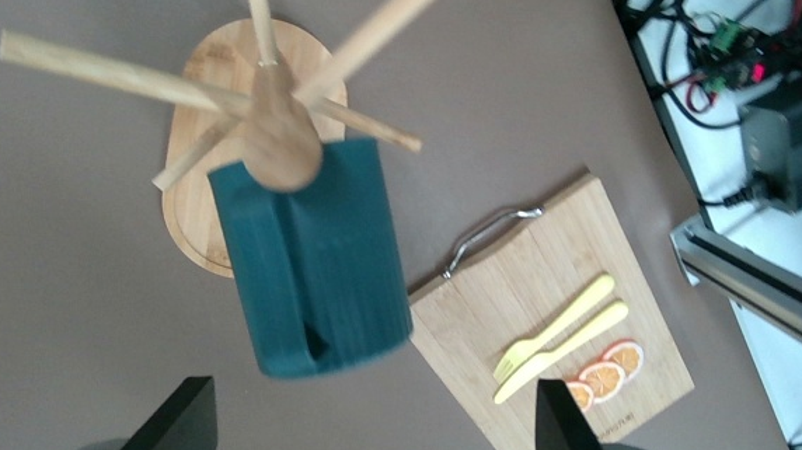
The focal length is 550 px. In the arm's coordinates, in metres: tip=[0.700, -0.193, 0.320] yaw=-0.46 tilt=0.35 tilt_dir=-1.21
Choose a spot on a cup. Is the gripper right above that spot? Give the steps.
Cup: pixel (320, 262)
Where the gripper would land: (344, 310)
Offset right in the picture ≈ -0.008 m
Offset up in the picture ≈ 0.021 m
Picture right, in the arm's axes = (cos(yaw), sin(yaw)) = (cos(-0.46), sin(-0.46)) = (0.896, -0.444)
Picture up, in the arm's axes = (-sin(yaw), cos(yaw)) = (0.444, 0.896)
Move = offset right × picture right + offset up × picture up = -0.008 × (0.896, -0.444) + 0.021 × (0.444, 0.896) = (0.002, 0.022) m
Target = tip + move = (0.700, -0.193) + (0.002, 0.022) = (0.702, -0.171) m
Length of the move = √(0.002² + 0.022²) = 0.022 m
Lined up (within 0.02 m)? 0.022 ≥ 0.02, so no
